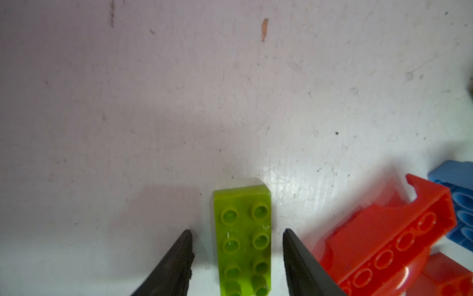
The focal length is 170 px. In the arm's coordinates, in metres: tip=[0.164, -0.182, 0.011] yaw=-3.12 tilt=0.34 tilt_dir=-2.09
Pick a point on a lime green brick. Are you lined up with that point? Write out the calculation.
Lime green brick: at (243, 238)
Going straight down, the gripper lands at: (236, 241)
Offset right in the image ≈ 0.003 m
Offset up in the image ≈ 0.003 m
Image right, in the arm's axes = (cos(yaw), sin(yaw)) = (cos(-3.12), sin(-3.12)) = (-1.000, -0.022)
Image up, in the arm's axes = (-sin(yaw), cos(yaw)) = (0.022, -1.000)
Move = offset right · image right + offset up · image up = 0.003 · (-1.000, -0.022) + 0.003 · (0.022, -1.000) = (-0.003, -0.003) m
Goal = tip + move = (0.164, -0.182) + (-0.003, -0.003) = (0.161, -0.185) m
Distance to move = √((-0.003)² + (-0.003)²) = 0.004 m
Lined up (within 0.02 m)? 0.004 < 0.02, so yes
